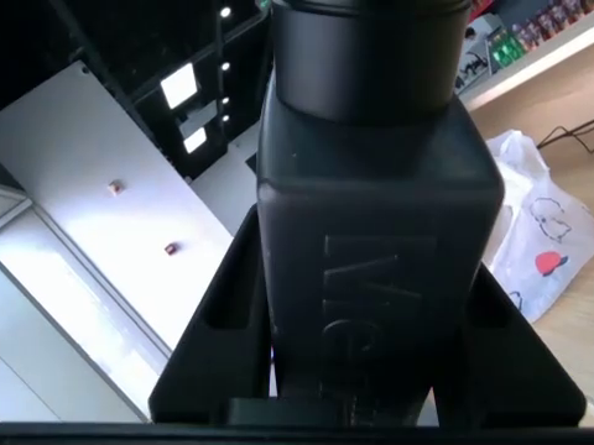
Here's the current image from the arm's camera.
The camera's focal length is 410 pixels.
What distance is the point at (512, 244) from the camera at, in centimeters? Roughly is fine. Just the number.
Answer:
45
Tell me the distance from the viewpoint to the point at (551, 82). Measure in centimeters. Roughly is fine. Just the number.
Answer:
72
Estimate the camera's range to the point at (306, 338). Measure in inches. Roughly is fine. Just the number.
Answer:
3
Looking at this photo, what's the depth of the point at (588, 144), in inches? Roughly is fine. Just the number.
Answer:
26
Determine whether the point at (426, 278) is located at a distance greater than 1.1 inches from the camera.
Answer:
Yes
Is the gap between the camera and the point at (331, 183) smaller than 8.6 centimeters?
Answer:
Yes
